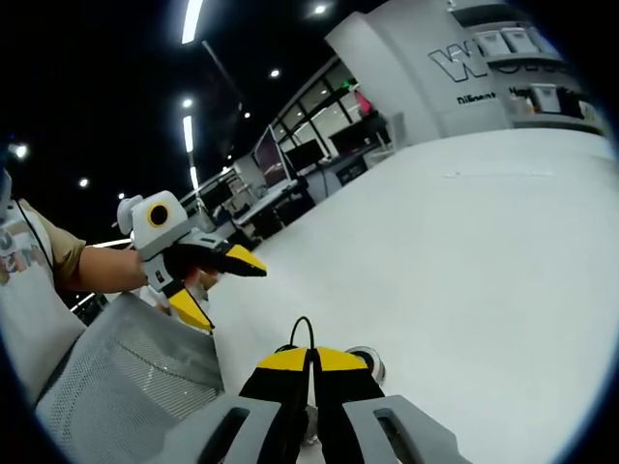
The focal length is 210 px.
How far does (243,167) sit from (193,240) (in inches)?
182.00

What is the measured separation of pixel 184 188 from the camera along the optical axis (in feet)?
13.06

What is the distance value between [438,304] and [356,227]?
257 millimetres

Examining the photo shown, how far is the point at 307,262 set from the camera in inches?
14.90

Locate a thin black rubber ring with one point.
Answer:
[302, 332]

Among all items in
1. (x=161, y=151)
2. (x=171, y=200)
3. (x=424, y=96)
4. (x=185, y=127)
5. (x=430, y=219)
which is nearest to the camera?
(x=171, y=200)

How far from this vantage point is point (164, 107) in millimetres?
1603

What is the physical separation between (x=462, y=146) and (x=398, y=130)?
1.56 metres

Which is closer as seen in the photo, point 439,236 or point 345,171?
point 439,236

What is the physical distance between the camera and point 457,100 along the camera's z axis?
1273mm

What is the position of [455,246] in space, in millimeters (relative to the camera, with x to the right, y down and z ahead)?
(178, 2, 210)

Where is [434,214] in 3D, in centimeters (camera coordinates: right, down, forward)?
(20.2, -5.1, 29.1)

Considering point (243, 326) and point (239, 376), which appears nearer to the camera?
point (239, 376)

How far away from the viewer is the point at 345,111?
2.89m

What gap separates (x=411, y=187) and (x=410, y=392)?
1.453 ft

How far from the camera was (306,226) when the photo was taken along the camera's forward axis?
1.874 feet

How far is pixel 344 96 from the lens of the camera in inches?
106.25

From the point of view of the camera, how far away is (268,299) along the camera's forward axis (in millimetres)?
333
